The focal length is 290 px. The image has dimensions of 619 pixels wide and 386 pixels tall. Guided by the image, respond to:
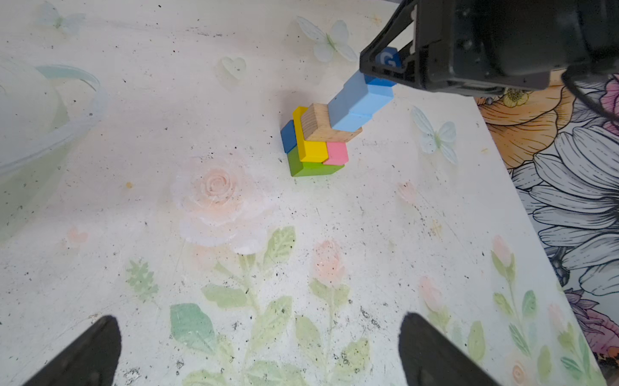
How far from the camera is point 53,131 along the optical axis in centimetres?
23.0

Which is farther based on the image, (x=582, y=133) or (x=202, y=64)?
(x=582, y=133)

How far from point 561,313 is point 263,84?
23.16 inches

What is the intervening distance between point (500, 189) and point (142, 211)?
1.945ft

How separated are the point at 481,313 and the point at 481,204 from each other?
0.166 m

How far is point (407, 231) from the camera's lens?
17.00 inches

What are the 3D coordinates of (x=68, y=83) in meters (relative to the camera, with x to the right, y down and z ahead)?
(-0.241, -0.102, 0.246)

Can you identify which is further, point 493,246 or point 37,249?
point 493,246

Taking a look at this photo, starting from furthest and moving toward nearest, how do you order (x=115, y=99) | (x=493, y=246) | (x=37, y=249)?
(x=493, y=246) > (x=115, y=99) > (x=37, y=249)

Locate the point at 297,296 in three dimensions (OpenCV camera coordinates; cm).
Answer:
(-1.6, 10.2, 31.8)

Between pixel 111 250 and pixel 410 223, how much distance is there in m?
0.374

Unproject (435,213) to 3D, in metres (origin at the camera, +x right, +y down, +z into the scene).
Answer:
(0.183, 0.025, 0.474)

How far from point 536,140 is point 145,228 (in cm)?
72.2

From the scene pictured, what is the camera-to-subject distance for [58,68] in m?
0.244

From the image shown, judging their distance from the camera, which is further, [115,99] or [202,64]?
[202,64]

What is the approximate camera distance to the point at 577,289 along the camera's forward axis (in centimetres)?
63.9

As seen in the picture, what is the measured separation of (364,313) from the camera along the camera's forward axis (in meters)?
0.358

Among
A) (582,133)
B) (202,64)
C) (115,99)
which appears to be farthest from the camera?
(582,133)

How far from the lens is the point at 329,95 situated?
430mm

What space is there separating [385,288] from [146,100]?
0.348 metres

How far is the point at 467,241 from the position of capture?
0.491m

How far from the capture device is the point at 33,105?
22.5 centimetres

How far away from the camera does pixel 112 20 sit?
0.285 meters
